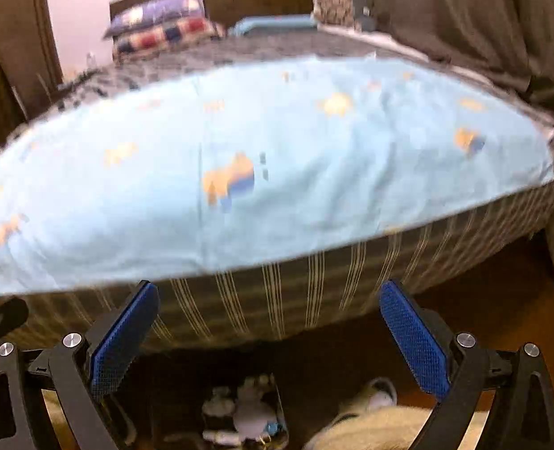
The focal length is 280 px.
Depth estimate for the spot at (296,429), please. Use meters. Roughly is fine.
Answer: 0.43
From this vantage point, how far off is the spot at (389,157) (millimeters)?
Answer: 247
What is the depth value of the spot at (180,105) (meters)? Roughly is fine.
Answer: 0.41
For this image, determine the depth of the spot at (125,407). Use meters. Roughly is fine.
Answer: 0.47
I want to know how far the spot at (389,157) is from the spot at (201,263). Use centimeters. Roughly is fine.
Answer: 20
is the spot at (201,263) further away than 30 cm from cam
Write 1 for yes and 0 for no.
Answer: 0
